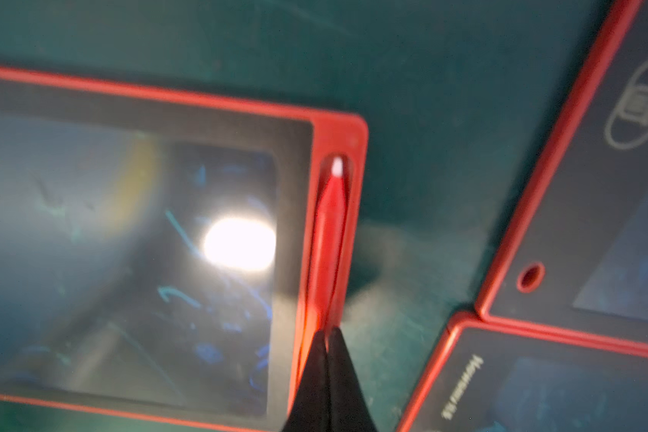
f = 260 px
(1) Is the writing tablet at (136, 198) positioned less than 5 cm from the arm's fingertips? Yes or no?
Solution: no
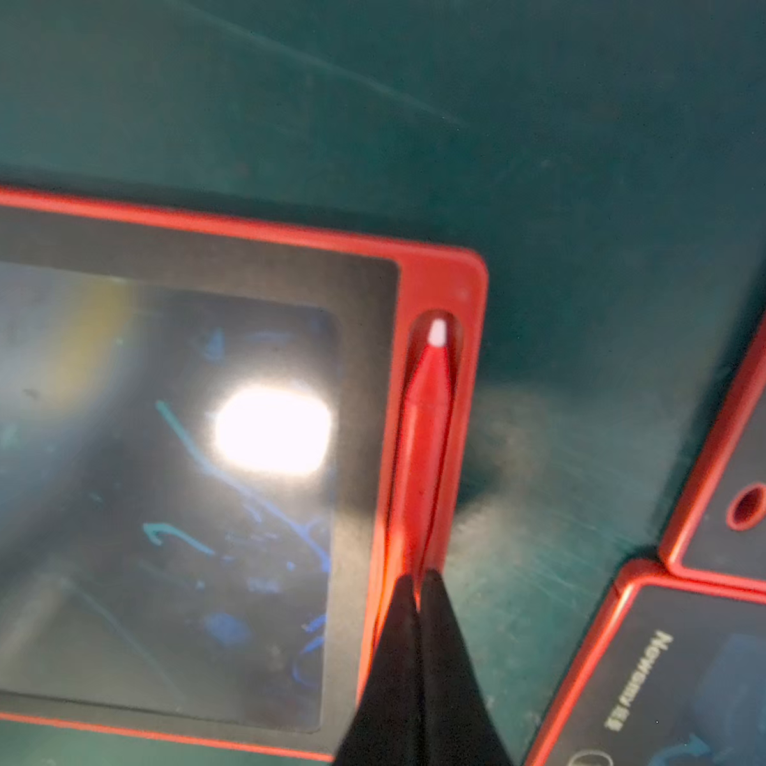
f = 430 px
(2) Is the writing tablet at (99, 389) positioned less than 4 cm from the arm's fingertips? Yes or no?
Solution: no
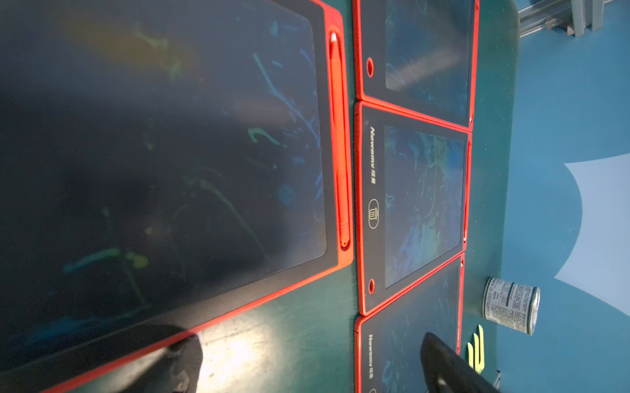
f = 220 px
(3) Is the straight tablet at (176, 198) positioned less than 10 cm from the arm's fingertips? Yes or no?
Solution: yes
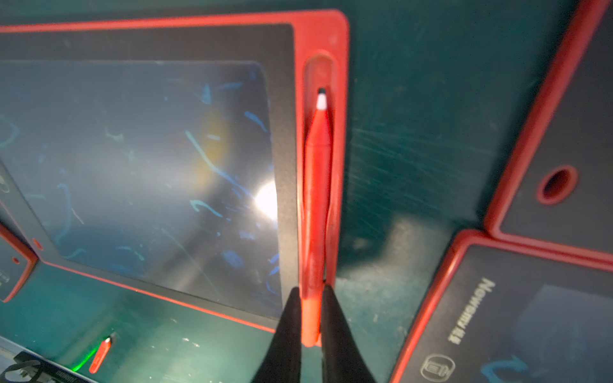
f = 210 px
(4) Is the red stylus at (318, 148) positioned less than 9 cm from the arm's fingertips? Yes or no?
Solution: yes
